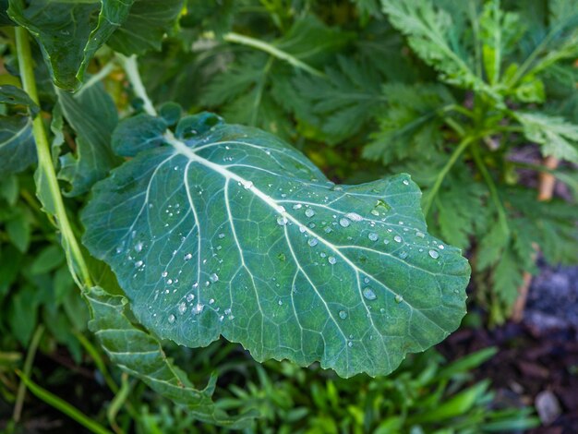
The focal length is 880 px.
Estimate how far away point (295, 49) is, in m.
0.65
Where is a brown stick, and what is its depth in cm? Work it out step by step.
Location: (543, 197)
Endpoints: (517, 320), (552, 158)
Size in pixels = √((552 - 517)² + (320 - 158)²) = 166 px
True size ≈ 16.5 cm
Depth = focal length · true size / size in pixels = 880 · 16.5 / 166 = 87.5 cm
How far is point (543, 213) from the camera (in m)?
0.68
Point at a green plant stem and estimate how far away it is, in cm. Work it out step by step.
Location: (47, 162)
Endpoints: (16, 29), (80, 287)
Size in pixels = √((80 - 16)² + (287 - 29)²) = 266 px
True size ≈ 13.4 cm
Depth = focal length · true size / size in pixels = 880 · 13.4 / 266 = 44.3 cm
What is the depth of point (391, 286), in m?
0.39
